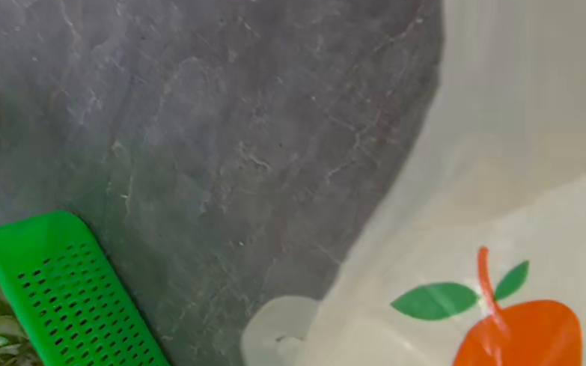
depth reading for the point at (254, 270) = 32 cm
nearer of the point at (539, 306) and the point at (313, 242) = The point at (539, 306)
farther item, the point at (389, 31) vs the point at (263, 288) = The point at (263, 288)
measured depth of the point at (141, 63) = 31 cm
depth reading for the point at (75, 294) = 35 cm
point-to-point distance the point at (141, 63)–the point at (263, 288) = 16 cm
